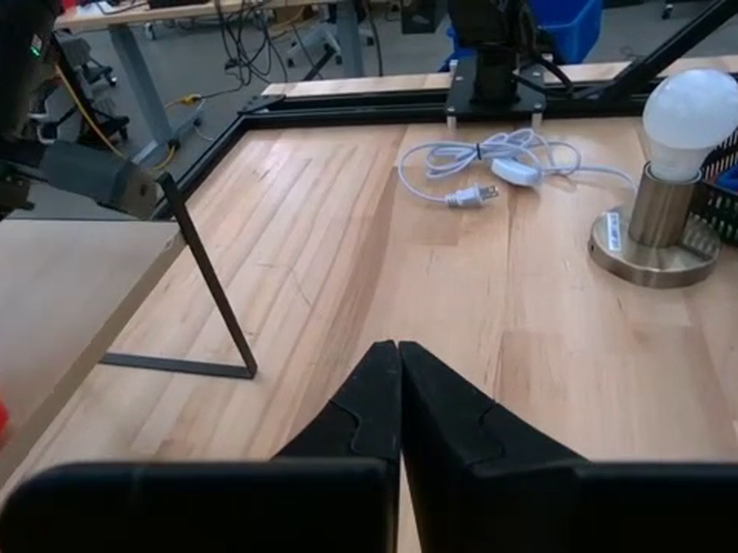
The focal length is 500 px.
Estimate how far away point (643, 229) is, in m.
0.407
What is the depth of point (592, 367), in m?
0.351
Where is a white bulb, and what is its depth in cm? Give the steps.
Position in the image: (695, 105)
Edges: (654, 93), (714, 145)
Apparent size = √((714 - 654)² + (145 - 93)²) = 79 px
True size ≈ 5.4 cm
Depth = focal length · true size / apparent size = 500 · 5.4 / 79 = 34.2 cm
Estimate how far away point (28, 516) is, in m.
0.035
